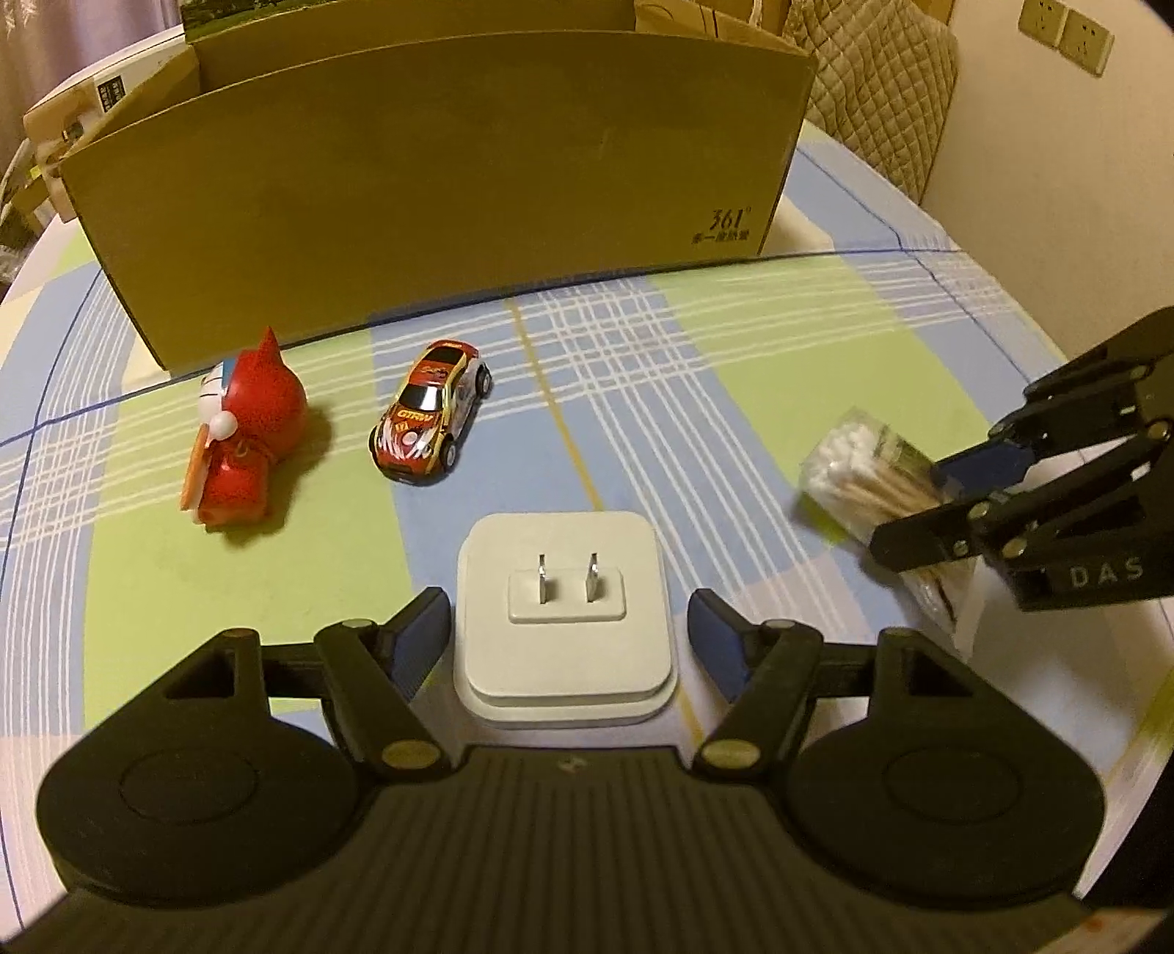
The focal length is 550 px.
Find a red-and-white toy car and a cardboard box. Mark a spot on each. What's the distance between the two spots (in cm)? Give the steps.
Red-and-white toy car: at (417, 432), depth: about 19.4 cm
Cardboard box: at (344, 164), depth: about 17.5 cm
Difference across the image: about 10.8 cm
Depth difference = 19.4 - 17.5 = 1.9 cm
Total distance = sqrt(difference across the image^2 + depth difference^2) = sqrt(10.8^2 + 1.9^2) = 11.0 cm
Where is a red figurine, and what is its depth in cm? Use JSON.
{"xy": [250, 398], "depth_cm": 16.8}
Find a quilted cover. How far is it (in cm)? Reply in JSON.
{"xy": [882, 91], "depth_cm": 59.0}
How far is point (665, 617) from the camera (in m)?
0.140
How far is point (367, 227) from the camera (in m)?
0.203
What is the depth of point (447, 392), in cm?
20.1
